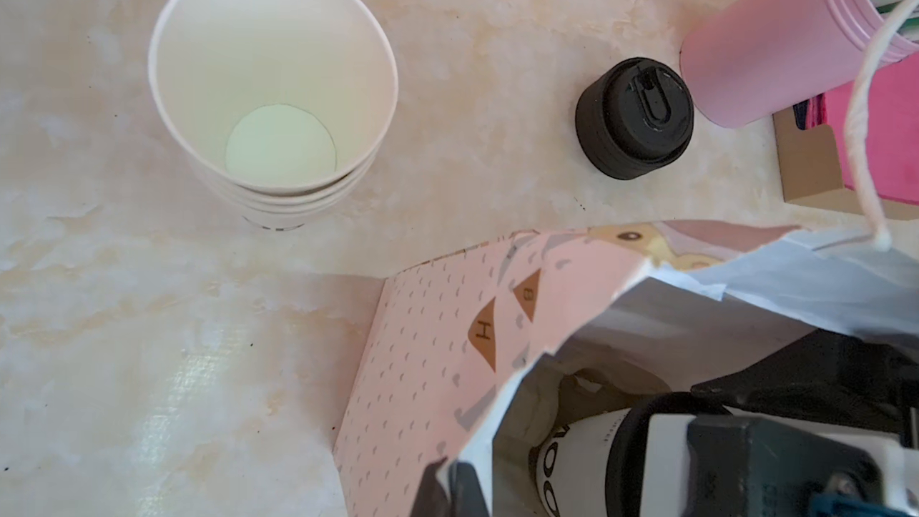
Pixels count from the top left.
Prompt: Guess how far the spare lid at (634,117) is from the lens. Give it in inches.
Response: 14.8 in, roughly.

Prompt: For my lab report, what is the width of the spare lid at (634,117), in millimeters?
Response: About 95 mm.

